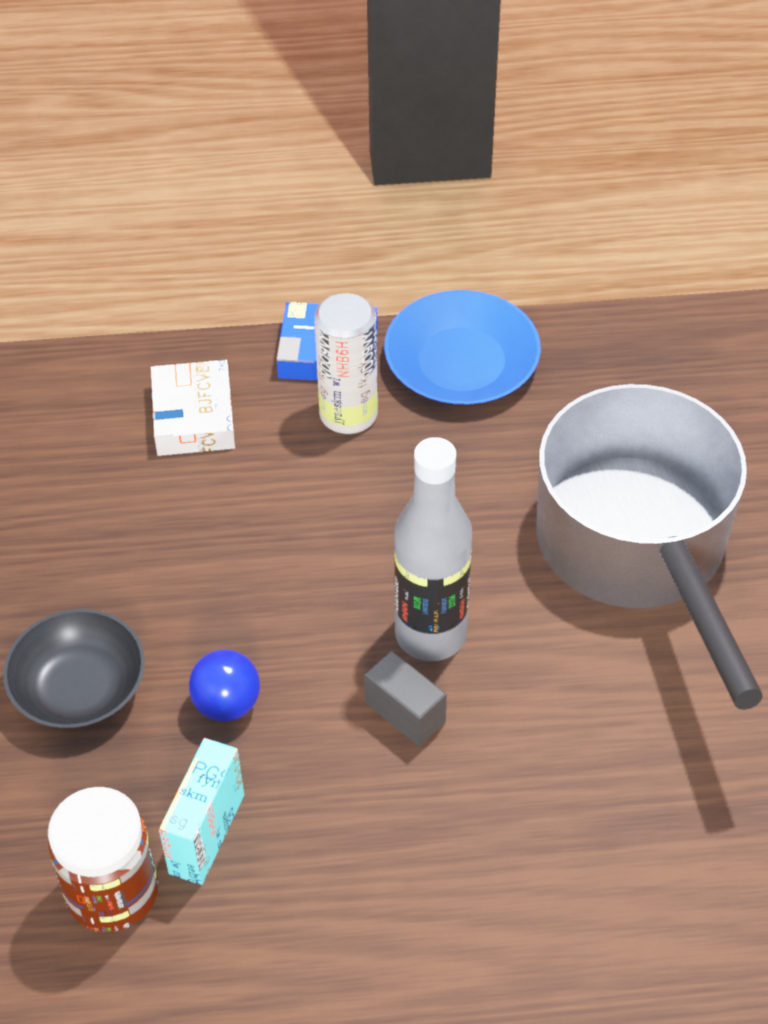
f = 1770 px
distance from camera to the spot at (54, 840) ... 1.24 m
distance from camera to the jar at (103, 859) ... 1.23 m
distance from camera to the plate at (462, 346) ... 1.67 m
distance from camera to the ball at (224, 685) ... 1.38 m
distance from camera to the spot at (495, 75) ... 2.73 m
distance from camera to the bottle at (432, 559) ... 1.35 m
